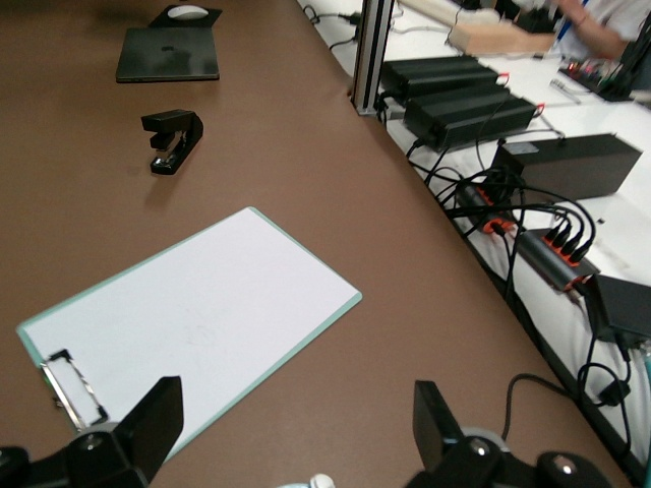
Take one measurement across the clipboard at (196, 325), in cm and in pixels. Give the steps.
Real size ≈ 30.1 cm
Edges: (66, 409), (309, 253)
Apparent size = sqrt((309 - 66)^2 + (409 - 253)^2) = 289 px
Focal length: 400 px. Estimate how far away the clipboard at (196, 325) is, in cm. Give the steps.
Distance = focal length * real size / apparent size = 400 * 30.1 / 289 = 41.7 cm
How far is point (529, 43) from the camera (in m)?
1.186
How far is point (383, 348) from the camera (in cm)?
43.1
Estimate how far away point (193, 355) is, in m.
0.403
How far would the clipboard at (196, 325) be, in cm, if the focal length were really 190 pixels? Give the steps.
Distance = focal length * real size / apparent size = 190 * 30.1 / 289 = 19.8 cm
